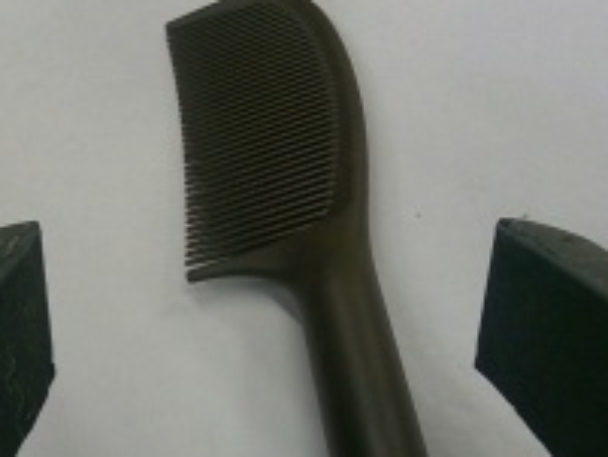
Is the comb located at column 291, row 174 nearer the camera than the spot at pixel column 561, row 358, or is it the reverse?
The spot at pixel column 561, row 358.
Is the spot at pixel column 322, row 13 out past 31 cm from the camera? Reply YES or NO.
NO.
